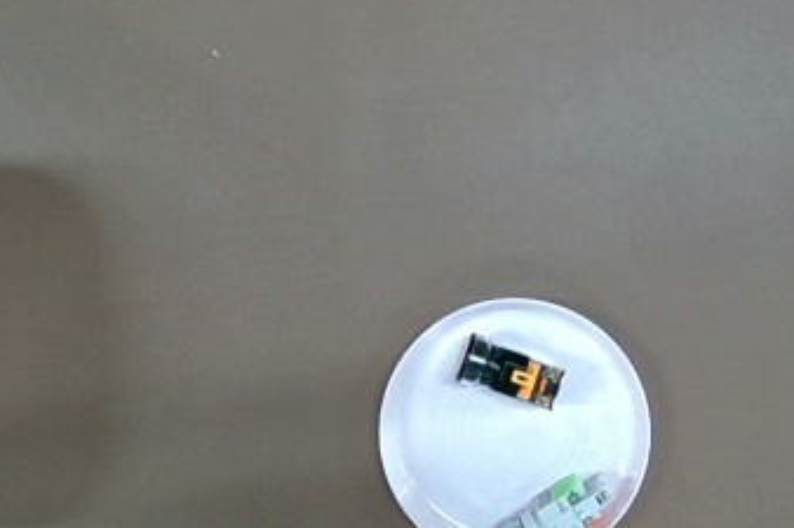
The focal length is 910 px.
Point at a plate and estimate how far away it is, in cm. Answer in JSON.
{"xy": [466, 451], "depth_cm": 63.7}
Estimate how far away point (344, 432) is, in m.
0.641
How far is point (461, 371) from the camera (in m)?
0.618
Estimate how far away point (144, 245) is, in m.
0.641
